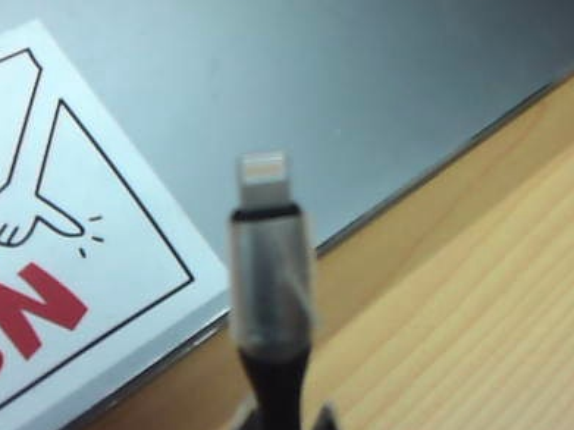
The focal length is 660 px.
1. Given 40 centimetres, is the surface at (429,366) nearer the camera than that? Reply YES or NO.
YES
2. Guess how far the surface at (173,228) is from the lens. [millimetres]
164 millimetres
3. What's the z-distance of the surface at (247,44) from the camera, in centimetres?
19.0 centimetres
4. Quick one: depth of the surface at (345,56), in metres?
0.194 metres
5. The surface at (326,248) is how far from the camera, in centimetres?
17.2 centimetres
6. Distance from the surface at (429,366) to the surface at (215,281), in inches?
2.5 inches
